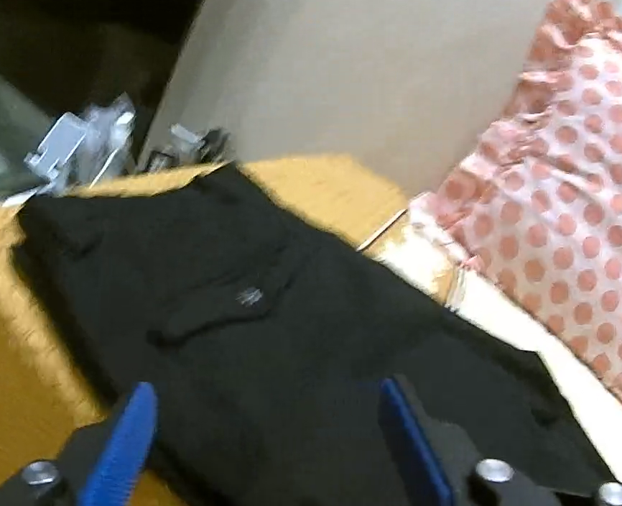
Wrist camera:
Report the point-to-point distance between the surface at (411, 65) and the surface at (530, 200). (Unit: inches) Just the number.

11.6

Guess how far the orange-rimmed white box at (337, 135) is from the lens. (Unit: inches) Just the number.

Not in frame

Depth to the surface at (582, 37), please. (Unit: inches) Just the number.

19.8

